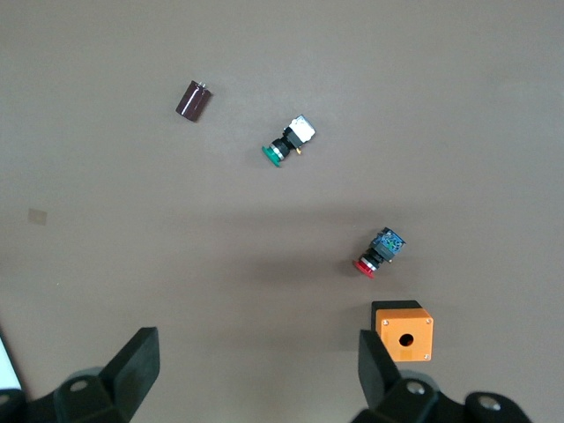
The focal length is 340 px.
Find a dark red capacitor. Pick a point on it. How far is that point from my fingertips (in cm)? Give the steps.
Where the fingertips would meet: at (261, 337), depth ≈ 16.4 cm
Dark red capacitor: at (192, 103), depth ≈ 49.1 cm
Ahead = object depth - fingertip depth = 49.1 - 16.4 = 32.7 cm
Right of the fingertips ≈ -12.2 cm
Down from the fingertips ≈ -21.8 cm
Straight-line distance = √(ahead² + right² + down²) = √(32.7² + (-12.2)² + (-21.8)²) = 41.2 cm
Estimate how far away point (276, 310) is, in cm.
57.2
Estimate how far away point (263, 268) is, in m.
0.559
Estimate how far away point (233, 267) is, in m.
0.560
